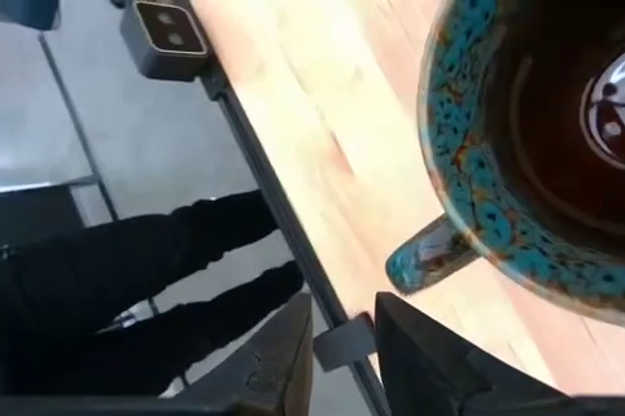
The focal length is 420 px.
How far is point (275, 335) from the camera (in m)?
0.080
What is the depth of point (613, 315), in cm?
9.1
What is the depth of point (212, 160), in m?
1.605
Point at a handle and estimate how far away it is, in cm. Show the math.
Location: (433, 253)
Endpoints: (413, 237), (441, 279)
Size in the image = sqrt((441 - 413)**2 + (279 - 237)**2) = 50 px
Real size ~ 1.5 cm
Depth = focal length * real size / size in the image = 420 * 1.5 / 50 = 12.6 cm
